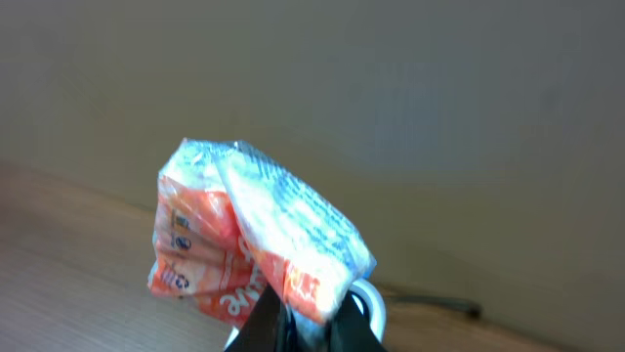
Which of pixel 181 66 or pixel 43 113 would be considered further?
pixel 43 113

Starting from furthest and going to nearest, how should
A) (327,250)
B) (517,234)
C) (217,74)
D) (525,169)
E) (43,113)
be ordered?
1. (43,113)
2. (217,74)
3. (517,234)
4. (525,169)
5. (327,250)

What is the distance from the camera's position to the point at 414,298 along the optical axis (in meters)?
0.295

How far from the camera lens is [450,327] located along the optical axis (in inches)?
10.75

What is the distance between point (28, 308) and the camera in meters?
0.296

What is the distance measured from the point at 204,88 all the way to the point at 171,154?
10.5 centimetres

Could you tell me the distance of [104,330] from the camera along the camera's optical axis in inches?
10.89

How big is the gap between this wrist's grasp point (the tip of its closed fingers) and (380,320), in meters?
0.124

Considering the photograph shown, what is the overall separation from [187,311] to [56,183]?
0.331 meters

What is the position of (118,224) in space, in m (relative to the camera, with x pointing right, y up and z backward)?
(-0.234, -0.061, -0.386)

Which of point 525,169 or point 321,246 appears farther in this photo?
point 525,169

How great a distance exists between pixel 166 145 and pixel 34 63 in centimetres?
17.9

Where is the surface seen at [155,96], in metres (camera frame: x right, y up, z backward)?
(-0.145, 0.074, -0.296)

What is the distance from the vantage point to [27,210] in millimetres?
410

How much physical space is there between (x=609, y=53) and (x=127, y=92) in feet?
1.181

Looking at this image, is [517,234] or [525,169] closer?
[525,169]

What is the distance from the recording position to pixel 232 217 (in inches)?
3.71

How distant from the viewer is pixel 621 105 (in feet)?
0.520

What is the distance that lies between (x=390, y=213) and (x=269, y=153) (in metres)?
0.115

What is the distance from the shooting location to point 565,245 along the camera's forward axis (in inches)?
8.34

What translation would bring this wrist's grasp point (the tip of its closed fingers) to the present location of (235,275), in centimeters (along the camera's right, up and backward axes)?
(-2.3, 0.3, -0.5)

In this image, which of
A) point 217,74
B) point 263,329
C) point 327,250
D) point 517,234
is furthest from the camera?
point 217,74

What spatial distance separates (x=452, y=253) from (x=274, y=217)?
0.217 m

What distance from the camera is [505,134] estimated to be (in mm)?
189

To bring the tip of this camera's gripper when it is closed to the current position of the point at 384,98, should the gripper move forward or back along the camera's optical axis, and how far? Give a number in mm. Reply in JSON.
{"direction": "forward", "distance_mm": 113}

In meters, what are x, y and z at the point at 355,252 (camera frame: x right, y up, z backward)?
(0.013, -0.021, -0.087)

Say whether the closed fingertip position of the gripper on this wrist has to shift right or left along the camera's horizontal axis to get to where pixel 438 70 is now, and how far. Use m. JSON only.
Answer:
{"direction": "right", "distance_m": 0.076}
